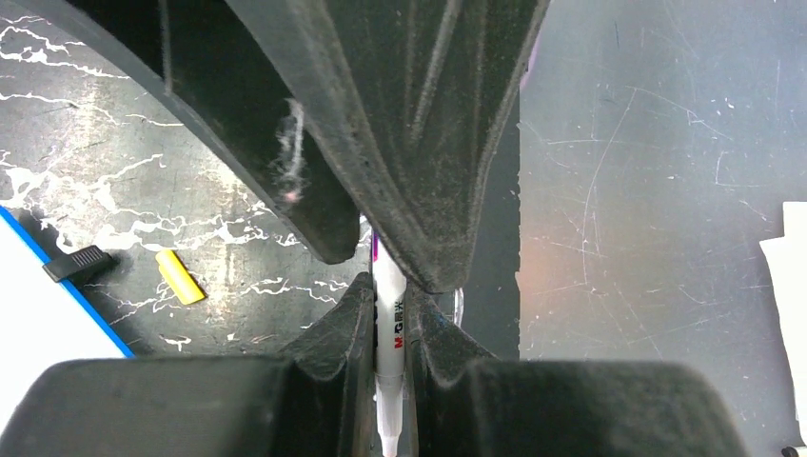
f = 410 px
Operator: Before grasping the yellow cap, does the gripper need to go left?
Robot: yes
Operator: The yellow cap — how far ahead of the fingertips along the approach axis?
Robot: around 7.2cm
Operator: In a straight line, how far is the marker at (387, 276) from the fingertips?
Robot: around 3.0cm
